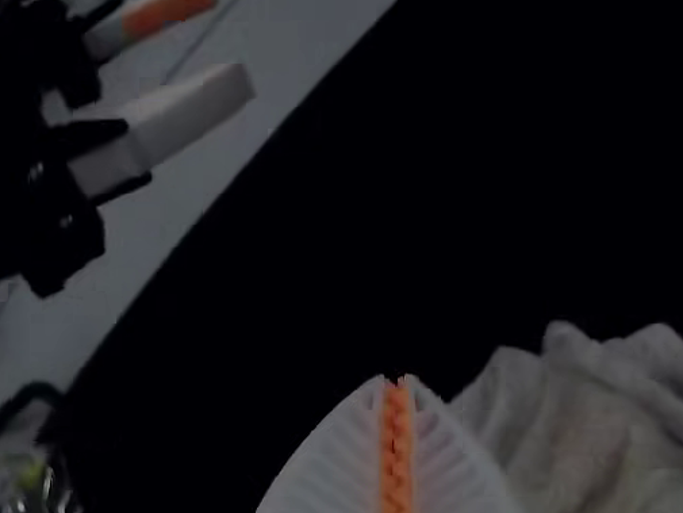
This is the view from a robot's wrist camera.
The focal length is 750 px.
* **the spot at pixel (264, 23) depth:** 591 mm
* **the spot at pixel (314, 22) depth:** 534 mm
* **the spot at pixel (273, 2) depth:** 603 mm
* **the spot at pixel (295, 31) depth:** 546 mm
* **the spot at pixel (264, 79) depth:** 538 mm
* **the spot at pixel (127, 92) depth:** 729 mm
